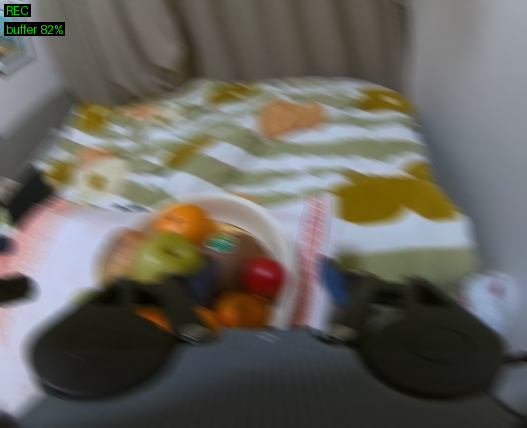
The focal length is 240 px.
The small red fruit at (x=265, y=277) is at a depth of 16.9 cm.
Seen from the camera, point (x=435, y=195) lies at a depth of 32.9 cm.
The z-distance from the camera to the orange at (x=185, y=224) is 21.5 cm.
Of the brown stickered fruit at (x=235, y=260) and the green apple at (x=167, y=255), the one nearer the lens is the green apple.
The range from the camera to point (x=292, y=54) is 107.2 cm.
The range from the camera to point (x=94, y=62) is 109.8 cm.
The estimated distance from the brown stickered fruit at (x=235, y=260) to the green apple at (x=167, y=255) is 5.6 cm.
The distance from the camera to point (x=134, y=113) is 100.2 cm.
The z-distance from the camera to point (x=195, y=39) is 105.1 cm.
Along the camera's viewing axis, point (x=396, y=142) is 57.5 cm out.
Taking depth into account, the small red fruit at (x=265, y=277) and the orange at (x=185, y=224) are 9.2 cm apart.
